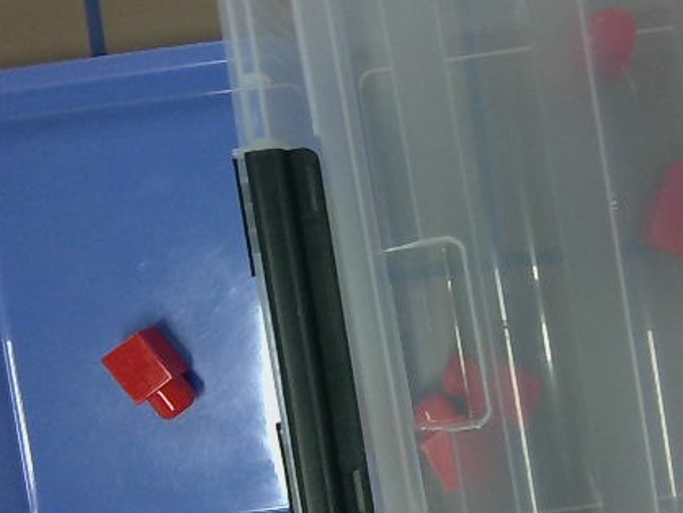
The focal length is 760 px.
- measured depth of the latch at column 304, row 355: 32.6 centimeters
- true distance the point at column 232, row 214 to the latch at column 304, row 355: 20.3 centimeters
- the block at column 147, row 370 z distance from camera: 48.7 centimeters
